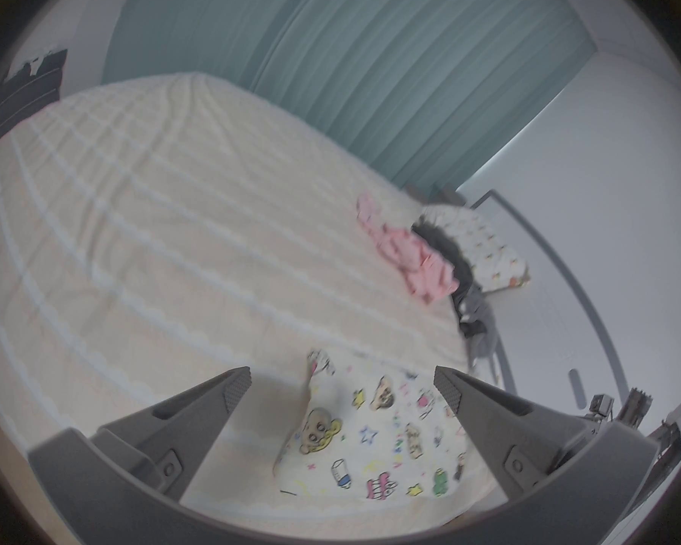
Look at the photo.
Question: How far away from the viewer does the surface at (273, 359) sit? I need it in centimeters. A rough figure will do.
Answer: Around 22 centimeters.

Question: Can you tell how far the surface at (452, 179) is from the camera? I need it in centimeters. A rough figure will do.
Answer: Around 142 centimeters.

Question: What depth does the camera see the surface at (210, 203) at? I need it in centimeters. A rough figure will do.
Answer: Around 29 centimeters.

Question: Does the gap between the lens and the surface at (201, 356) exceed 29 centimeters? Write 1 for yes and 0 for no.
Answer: 0

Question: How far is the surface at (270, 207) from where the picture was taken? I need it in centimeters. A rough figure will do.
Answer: Around 37 centimeters.

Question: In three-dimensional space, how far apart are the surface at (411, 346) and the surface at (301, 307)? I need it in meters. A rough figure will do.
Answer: Around 0.25 meters.

